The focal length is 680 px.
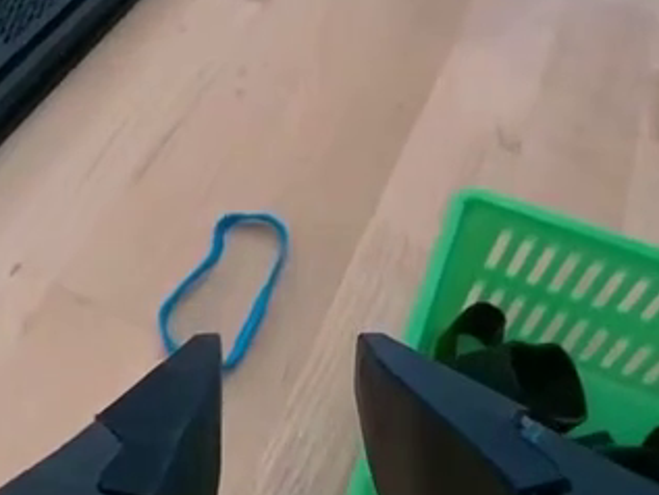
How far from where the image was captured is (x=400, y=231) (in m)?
0.276

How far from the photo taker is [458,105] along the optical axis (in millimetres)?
325

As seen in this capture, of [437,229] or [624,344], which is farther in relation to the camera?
[437,229]

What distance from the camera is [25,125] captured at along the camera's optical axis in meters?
0.283

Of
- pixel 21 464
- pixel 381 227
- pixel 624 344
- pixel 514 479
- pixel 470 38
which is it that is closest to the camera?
pixel 514 479

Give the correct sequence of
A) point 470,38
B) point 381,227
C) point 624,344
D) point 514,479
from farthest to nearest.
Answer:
point 470,38
point 381,227
point 624,344
point 514,479

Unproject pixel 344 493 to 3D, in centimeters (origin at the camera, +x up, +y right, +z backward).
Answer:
(-7.7, 0.4, -21.1)

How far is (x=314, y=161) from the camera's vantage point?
29.3 centimetres

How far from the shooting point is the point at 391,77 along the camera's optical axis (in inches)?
13.00

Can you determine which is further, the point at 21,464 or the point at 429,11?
the point at 429,11

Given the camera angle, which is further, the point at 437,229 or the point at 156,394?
the point at 437,229

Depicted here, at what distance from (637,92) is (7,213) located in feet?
0.967

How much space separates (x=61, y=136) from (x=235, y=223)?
0.294ft

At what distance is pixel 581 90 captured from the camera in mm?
342

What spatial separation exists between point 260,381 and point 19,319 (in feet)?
0.293

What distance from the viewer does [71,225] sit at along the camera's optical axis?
255 mm

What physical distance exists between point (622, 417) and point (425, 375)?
17.4cm

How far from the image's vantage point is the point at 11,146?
10.81 inches

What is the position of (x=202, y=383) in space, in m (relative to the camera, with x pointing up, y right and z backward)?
(-0.017, -0.016, -0.084)

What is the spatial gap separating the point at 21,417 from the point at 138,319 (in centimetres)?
5.2

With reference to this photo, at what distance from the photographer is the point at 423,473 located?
84 millimetres

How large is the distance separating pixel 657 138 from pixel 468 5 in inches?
4.63

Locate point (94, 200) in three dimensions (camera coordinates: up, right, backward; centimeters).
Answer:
(1.9, -9.5, -26.4)
